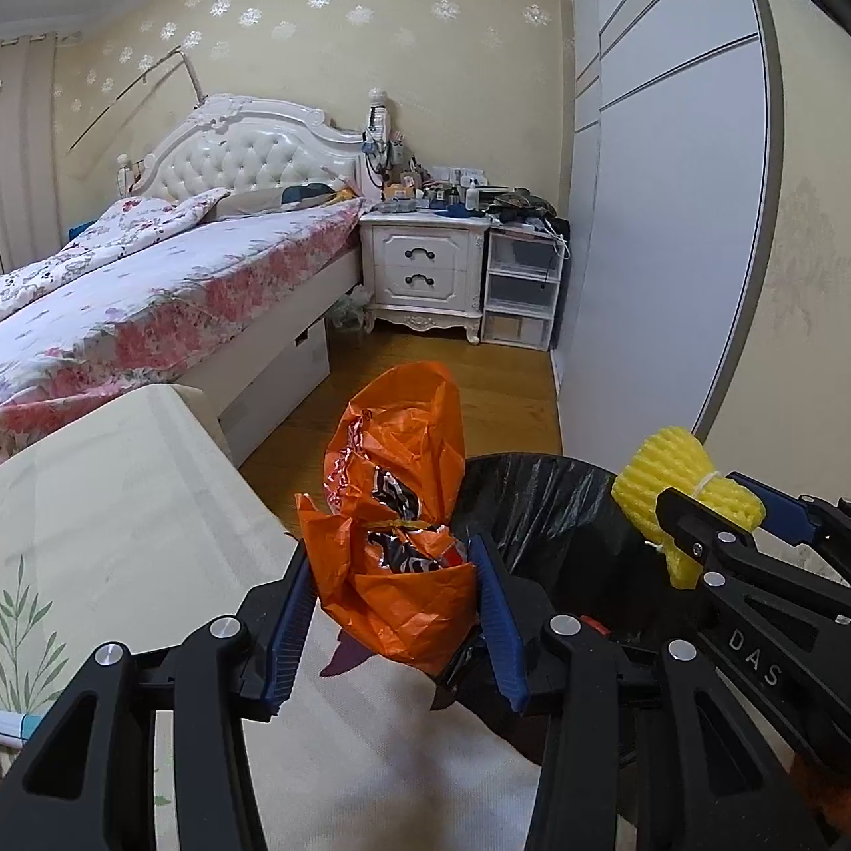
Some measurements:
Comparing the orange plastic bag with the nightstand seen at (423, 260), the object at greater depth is the nightstand.
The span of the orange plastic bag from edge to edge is 0.040 metres.
